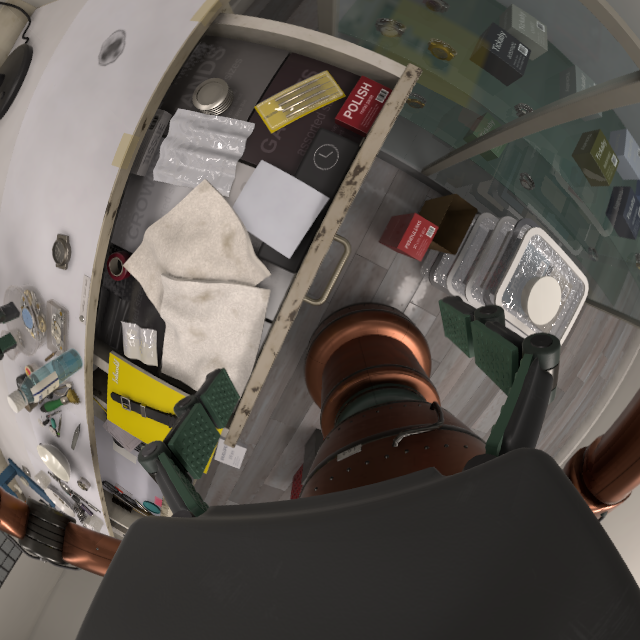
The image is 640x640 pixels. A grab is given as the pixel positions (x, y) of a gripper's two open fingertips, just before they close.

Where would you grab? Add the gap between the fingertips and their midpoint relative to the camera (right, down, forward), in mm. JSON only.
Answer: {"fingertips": [[49, 246], [78, 256]], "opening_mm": 73, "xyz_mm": [-338, -90, 255]}

